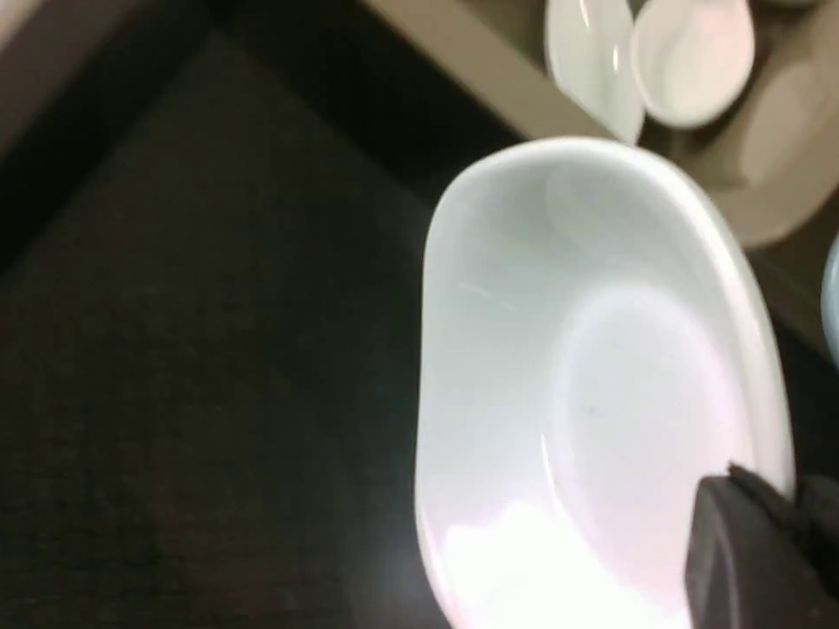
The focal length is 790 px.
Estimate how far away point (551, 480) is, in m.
0.155
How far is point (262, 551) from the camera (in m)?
0.293
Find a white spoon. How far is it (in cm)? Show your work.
Position in the image: (693, 33)
Edge pixels: (630, 64), (752, 64)
Size in the image = 752 - 630 = 122 px
True size ≈ 4.9 cm
Distance from the camera = focal length * true size / size in the image = 790 * 4.9 / 122 = 31.7 cm
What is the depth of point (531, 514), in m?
0.154
